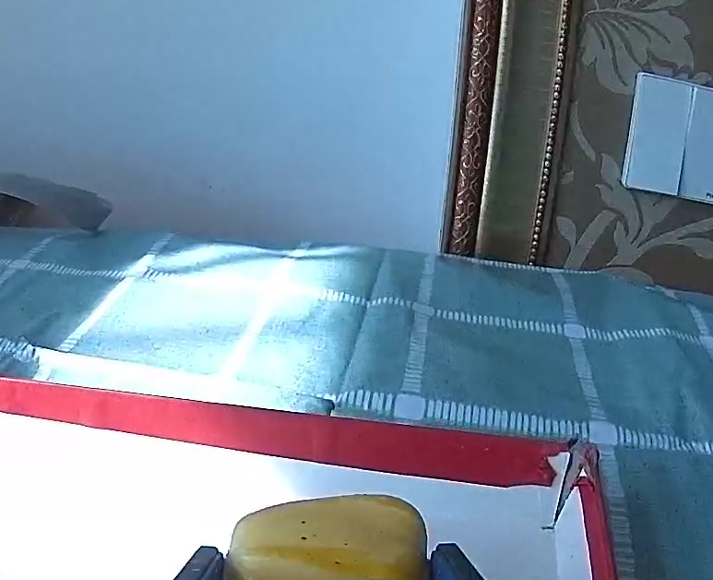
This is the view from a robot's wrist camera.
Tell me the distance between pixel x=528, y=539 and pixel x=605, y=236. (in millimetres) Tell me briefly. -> The Euclidean distance from pixel x=528, y=539 to pixel x=605, y=236 measures 346mm.
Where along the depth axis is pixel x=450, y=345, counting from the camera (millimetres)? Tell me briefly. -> In this image, the depth of pixel x=450, y=345 is roughly 364mm.
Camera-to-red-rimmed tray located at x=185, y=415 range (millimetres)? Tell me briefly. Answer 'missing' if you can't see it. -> The depth of the red-rimmed tray located at x=185, y=415 is 248mm.
